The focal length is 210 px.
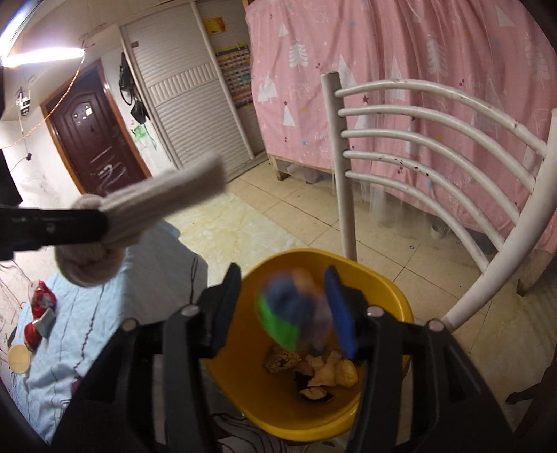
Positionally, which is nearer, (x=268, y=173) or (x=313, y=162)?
(x=313, y=162)

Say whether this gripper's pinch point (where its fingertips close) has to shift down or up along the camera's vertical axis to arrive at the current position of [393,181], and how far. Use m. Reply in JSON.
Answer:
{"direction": "up", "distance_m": 0.092}

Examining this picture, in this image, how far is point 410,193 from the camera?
252mm

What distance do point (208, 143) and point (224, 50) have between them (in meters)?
0.991

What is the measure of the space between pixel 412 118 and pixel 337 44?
539mm

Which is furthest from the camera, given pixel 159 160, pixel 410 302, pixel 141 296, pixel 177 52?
pixel 159 160

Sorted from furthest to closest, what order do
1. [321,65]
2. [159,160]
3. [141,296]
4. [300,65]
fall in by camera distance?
[159,160]
[300,65]
[321,65]
[141,296]

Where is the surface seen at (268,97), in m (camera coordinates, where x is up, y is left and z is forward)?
(0.841, 0.092, 1.307)

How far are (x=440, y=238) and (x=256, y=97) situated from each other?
150.5cm

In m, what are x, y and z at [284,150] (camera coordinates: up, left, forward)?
(0.489, -0.016, 1.471)

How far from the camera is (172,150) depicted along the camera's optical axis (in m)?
1.674

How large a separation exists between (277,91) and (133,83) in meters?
1.316

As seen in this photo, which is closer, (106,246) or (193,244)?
(106,246)

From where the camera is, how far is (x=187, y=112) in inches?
63.59

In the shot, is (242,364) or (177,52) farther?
(177,52)

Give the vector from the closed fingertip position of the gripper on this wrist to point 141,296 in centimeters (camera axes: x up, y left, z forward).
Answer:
(-4.7, 15.5, 5.7)

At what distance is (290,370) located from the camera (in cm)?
33.2

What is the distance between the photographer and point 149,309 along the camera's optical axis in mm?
186

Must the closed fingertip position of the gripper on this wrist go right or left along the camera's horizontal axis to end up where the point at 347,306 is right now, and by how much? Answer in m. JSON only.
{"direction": "right", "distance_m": 0.026}

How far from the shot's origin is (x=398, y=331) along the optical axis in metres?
0.061

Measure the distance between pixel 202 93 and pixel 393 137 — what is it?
1.930 metres

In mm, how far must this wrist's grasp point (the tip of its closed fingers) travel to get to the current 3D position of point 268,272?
169

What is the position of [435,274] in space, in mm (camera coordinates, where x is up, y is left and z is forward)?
(-250, -703, 773)

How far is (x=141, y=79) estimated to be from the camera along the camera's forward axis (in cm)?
123.2

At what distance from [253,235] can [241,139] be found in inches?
45.34

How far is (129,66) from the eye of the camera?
1109 millimetres

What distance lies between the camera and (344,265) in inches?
9.76
